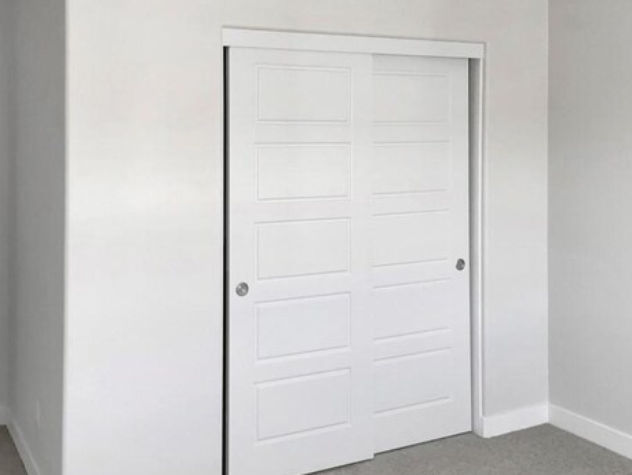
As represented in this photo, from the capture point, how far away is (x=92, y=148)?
2917 mm

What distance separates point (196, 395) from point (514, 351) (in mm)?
1812

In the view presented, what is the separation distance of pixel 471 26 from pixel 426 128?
1.77ft

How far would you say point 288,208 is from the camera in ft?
11.3

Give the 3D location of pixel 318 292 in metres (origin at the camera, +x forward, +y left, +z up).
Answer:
(3.55, -0.01, -0.25)

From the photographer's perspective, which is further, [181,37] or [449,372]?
[449,372]

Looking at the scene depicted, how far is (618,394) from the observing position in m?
3.89

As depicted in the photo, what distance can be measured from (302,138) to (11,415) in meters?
2.14

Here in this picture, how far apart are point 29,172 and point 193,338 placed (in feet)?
3.72

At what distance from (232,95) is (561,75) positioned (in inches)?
71.7

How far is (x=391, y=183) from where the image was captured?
3.80 metres

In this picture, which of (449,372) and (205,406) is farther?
(449,372)

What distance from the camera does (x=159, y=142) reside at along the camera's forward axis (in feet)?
10.0

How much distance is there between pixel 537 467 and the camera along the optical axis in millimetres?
3694

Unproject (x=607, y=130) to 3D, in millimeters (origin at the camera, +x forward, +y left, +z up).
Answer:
(3854, -1408, 517)

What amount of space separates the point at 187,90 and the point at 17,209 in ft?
4.41

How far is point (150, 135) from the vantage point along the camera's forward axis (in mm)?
3032

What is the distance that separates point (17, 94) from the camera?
3.83 metres

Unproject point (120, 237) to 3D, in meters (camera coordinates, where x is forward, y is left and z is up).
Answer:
(2.99, 0.75, 0.00)

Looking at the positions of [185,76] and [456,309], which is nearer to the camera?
[185,76]

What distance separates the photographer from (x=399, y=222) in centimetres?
384
